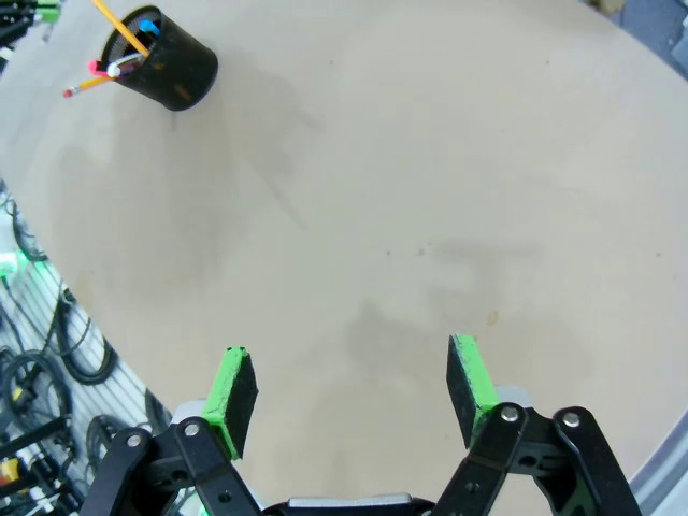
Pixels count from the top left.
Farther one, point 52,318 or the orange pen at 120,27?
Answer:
Point 52,318
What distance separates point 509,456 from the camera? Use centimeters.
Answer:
About 7.8 centimeters
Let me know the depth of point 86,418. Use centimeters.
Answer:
About 60.1 centimeters
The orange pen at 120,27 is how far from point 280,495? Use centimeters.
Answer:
About 48.8 centimeters
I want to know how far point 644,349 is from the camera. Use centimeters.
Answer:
About 26.6 centimeters
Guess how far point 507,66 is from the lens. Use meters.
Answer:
About 0.293 meters
